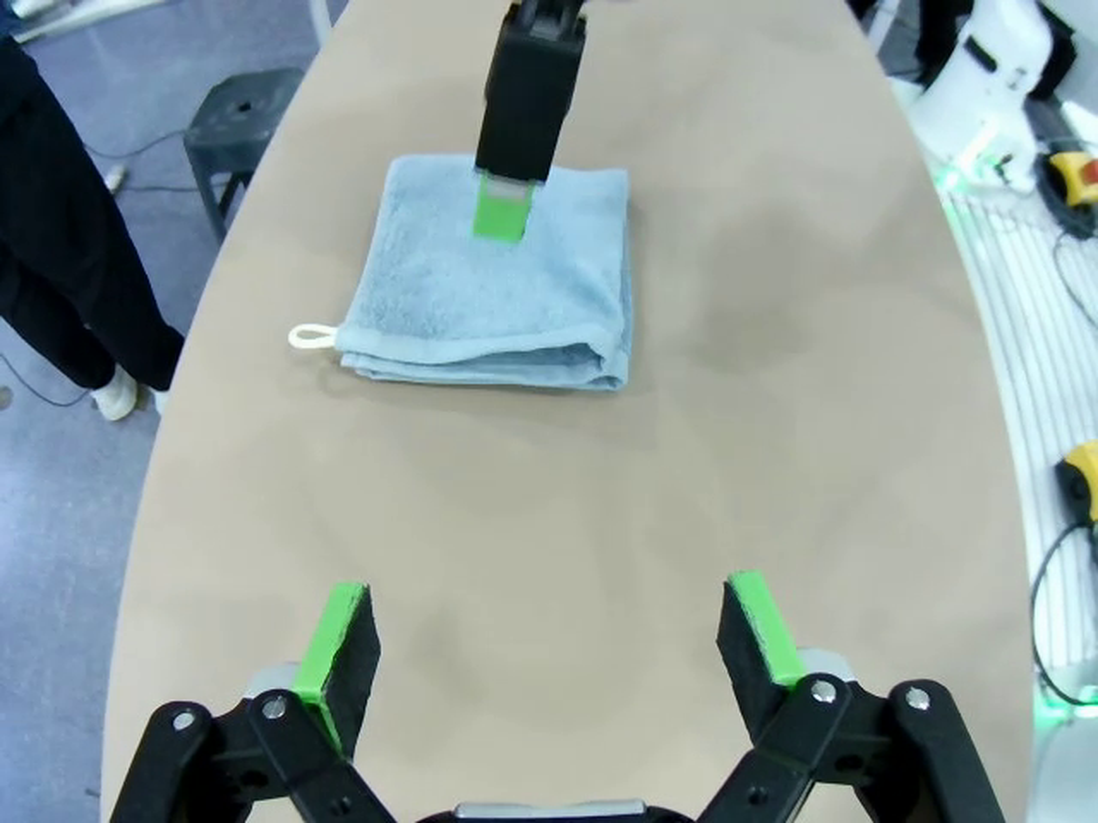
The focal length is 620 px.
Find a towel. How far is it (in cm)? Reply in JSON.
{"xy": [484, 276], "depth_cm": 39.9}
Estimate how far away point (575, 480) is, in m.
0.352
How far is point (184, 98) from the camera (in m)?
1.761
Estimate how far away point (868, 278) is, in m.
0.421
